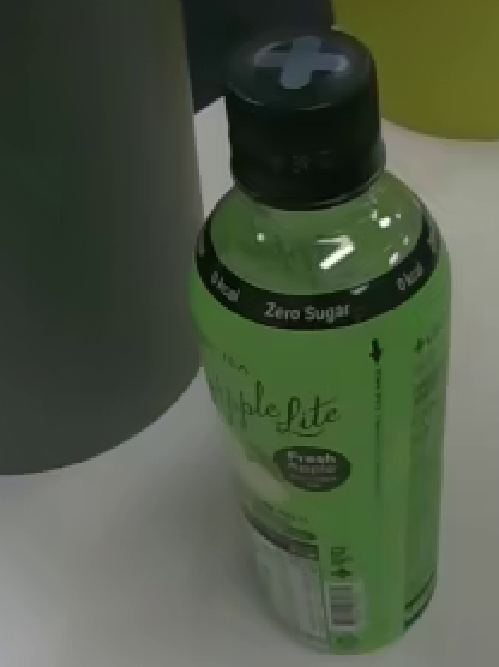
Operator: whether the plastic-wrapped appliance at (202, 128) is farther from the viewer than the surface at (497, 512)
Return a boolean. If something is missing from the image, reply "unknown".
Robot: unknown
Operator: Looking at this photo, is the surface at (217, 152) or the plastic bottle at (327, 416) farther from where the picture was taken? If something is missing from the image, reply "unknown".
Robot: It's the surface at (217, 152).
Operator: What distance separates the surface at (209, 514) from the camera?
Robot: The camera is 368mm from the surface at (209, 514).
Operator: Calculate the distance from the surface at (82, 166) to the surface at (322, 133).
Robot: Straight line: 136mm.
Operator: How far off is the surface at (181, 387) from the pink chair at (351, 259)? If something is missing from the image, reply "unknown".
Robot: unknown
